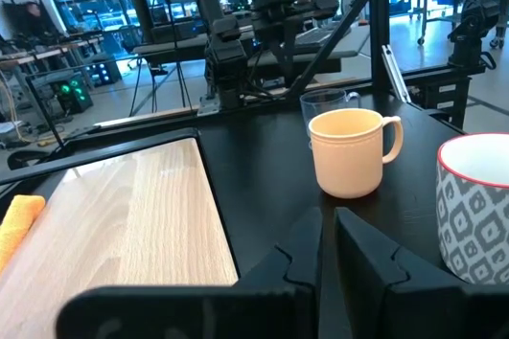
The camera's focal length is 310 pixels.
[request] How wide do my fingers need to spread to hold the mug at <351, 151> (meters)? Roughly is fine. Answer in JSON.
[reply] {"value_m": 0.12}
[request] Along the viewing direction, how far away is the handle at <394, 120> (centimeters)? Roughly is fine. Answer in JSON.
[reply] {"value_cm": 37}
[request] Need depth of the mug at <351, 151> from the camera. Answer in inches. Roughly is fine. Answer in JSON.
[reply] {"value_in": 13}
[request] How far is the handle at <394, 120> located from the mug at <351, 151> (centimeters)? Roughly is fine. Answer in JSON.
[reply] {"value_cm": 8}
